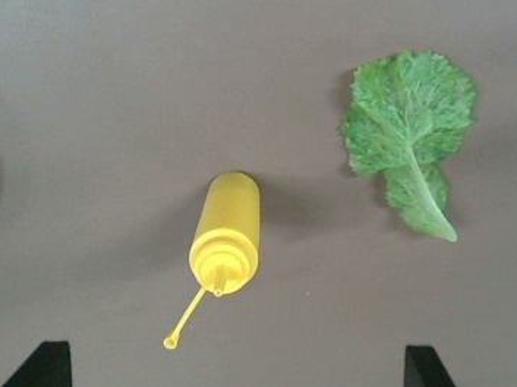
Question: If you read the photo like a line of Hebrew text, does the green lettuce leaf come before or after the middle?
Answer: before

Question: If the green lettuce leaf is towed to the right on screen, is it being pulled toward the yellow squeeze bottle at (223, 255)?
Answer: no

